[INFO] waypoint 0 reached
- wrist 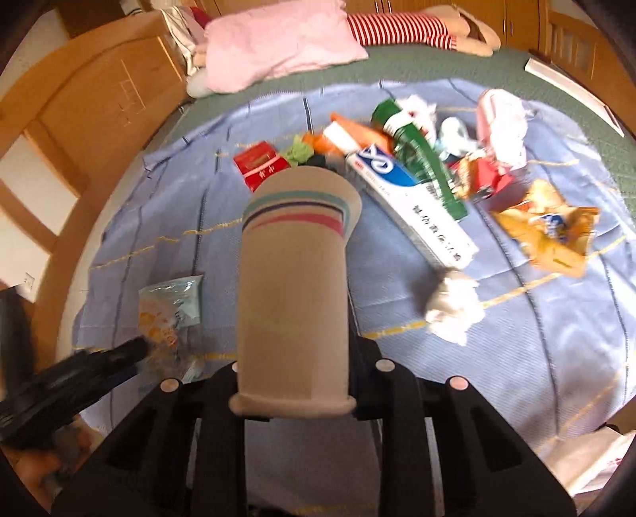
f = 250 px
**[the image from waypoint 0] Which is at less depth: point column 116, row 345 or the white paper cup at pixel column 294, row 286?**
white paper cup at pixel column 294, row 286

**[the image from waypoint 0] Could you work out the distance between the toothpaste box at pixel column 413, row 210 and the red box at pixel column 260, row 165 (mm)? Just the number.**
206

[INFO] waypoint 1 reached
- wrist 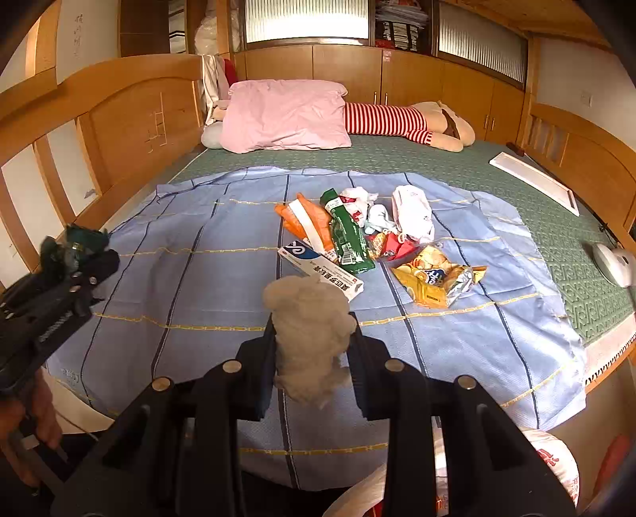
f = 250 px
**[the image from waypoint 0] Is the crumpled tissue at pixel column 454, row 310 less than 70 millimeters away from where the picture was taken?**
Nope

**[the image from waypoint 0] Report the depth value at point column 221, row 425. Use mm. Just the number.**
50

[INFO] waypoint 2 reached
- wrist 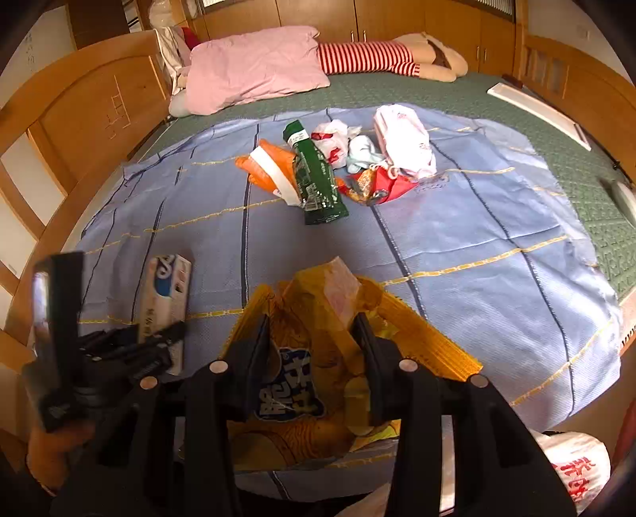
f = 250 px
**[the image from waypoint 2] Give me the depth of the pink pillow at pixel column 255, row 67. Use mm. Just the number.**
612

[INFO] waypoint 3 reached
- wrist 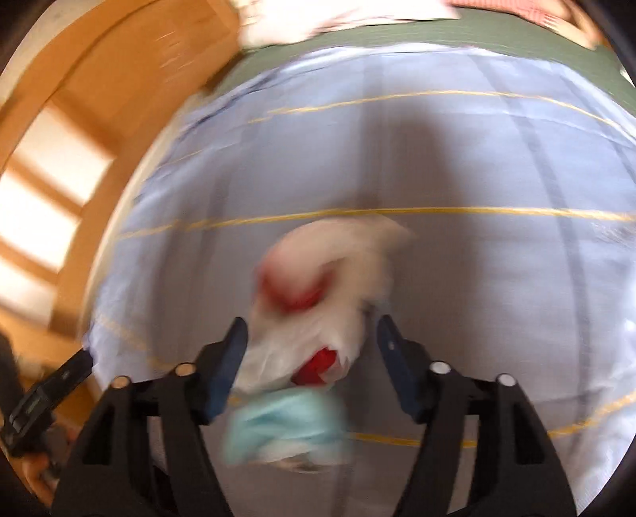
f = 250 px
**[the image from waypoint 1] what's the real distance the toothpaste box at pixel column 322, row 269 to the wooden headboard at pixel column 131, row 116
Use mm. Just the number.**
719

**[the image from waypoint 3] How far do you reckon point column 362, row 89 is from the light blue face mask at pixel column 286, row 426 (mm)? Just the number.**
330

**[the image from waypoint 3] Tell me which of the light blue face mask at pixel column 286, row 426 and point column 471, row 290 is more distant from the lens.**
point column 471, row 290

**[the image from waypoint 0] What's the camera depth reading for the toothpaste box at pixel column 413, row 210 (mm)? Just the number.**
186

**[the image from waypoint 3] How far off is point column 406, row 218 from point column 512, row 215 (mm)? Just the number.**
83

